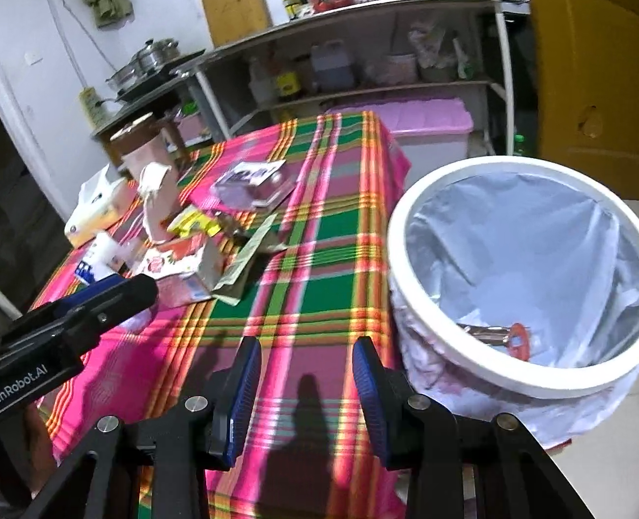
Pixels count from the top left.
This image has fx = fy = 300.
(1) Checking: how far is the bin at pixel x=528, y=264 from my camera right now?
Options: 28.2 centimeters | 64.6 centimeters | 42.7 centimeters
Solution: 28.2 centimeters
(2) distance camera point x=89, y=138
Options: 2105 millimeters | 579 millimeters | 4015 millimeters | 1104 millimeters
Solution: 1104 millimeters
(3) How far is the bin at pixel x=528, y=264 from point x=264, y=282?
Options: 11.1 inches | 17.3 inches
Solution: 11.1 inches
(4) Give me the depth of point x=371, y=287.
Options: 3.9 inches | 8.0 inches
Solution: 8.0 inches
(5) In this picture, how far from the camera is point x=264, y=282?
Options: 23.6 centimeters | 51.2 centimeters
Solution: 23.6 centimeters
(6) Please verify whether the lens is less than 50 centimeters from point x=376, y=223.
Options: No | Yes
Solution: Yes
